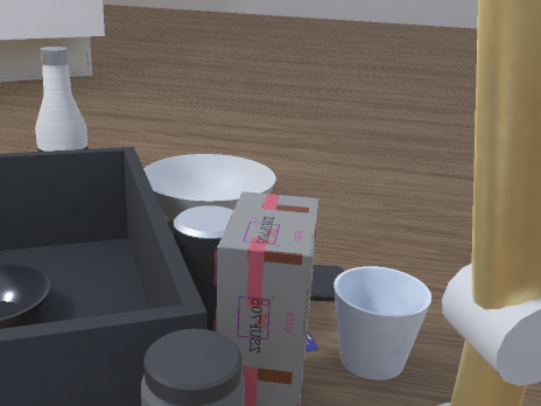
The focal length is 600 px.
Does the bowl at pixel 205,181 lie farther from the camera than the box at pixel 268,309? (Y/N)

Y

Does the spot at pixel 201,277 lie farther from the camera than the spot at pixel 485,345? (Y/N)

Y

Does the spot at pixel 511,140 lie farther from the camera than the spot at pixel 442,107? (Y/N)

N

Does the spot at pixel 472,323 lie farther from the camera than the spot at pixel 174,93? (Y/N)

N

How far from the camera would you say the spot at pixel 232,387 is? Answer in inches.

13.0 inches

